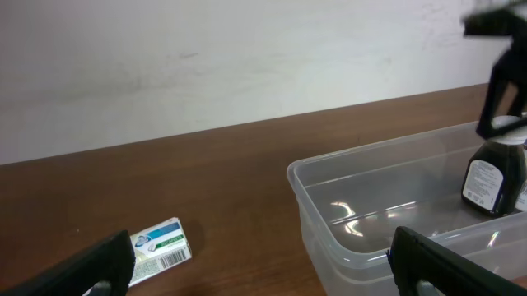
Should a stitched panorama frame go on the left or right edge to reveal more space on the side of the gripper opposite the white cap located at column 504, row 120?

Left.

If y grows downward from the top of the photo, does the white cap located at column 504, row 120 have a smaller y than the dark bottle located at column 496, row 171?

Yes.

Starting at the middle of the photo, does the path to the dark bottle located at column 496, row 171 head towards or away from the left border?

Away from.

